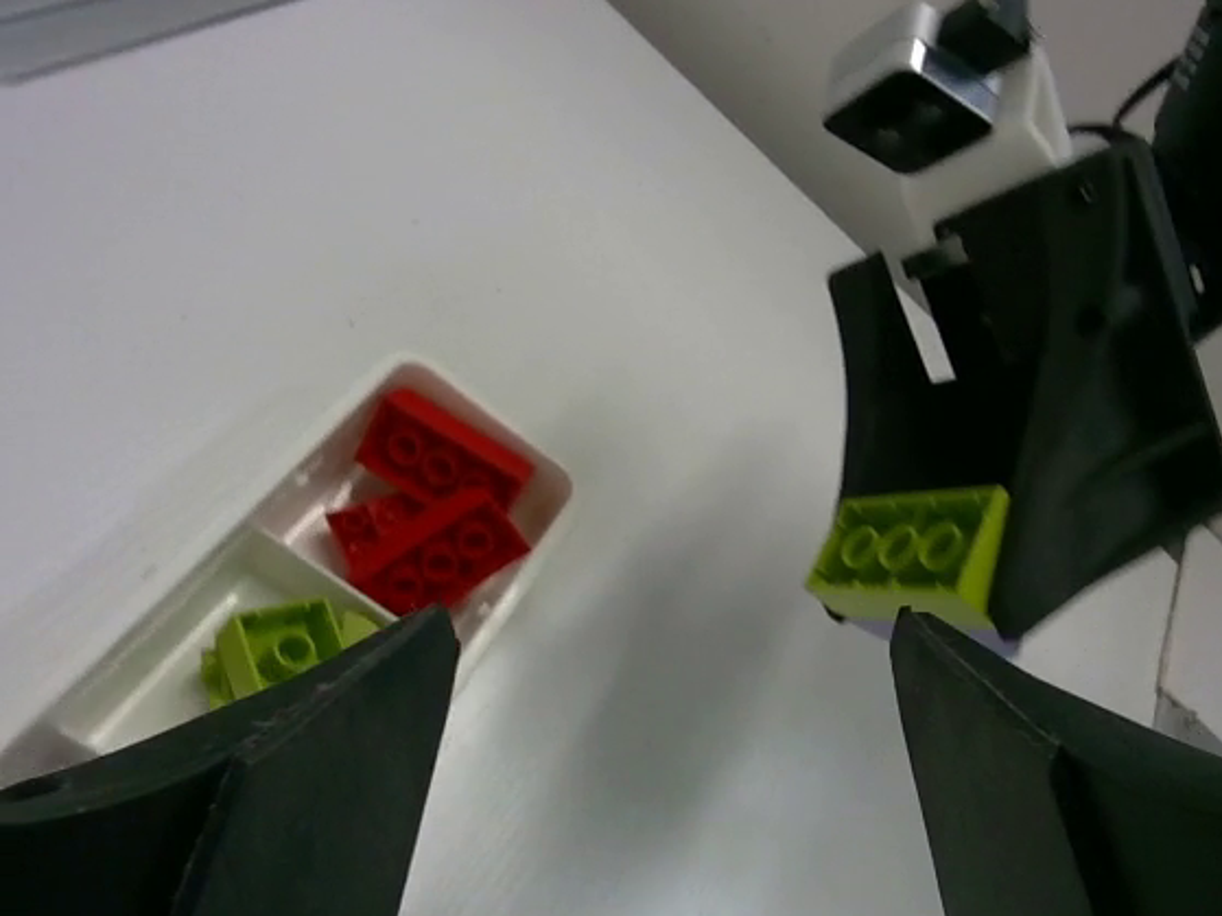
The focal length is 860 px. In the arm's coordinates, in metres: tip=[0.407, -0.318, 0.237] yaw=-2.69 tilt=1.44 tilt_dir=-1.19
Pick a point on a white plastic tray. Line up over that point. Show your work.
White plastic tray: pixel (278, 556)
Spot straight below the gripper: (408, 855)
Error right in the picture ≈ -0.069 m
Error up in the picture ≈ 0.092 m
Picture right, in the arm's axes = (cos(yaw), sin(yaw)) = (cos(-2.69), sin(-2.69)) = (-0.900, -0.436)
Picture up, in the arm's axes = (-sin(yaw), cos(yaw)) = (0.436, -0.900)
Move = error right × picture right + error up × picture up = -0.069 × (-0.900, -0.436) + 0.092 × (0.436, -0.900) = (0.102, -0.053) m
New position = tip + move = (0.407, -0.318) + (0.102, -0.053) = (0.509, -0.371) m
Length of the move = √(0.102² + (-0.053)²) = 0.115 m
Lined up before moving (within 0.02 m)? 0.115 ≥ 0.02, so no
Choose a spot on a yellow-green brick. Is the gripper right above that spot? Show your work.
Yellow-green brick: pixel (921, 552)
Spot straight below the gripper: (408, 855)
Error right in the picture ≈ 0.083 m
Error up in the picture ≈ 0.048 m
Picture right, in the arm's axes = (cos(yaw), sin(yaw)) = (cos(-2.69), sin(-2.69)) = (-0.900, -0.436)
Picture up, in the arm's axes = (-sin(yaw), cos(yaw)) = (0.436, -0.900)
Move = error right × picture right + error up × picture up = 0.083 × (-0.900, -0.436) + 0.048 × (0.436, -0.900) = (-0.054, -0.079) m
New position = tip + move = (0.407, -0.318) + (-0.054, -0.079) = (0.353, -0.397) m
Length of the move = √((-0.054)² + (-0.079)²) = 0.096 m
Lined up (within 0.02 m)? 0.096 ≥ 0.02, so no
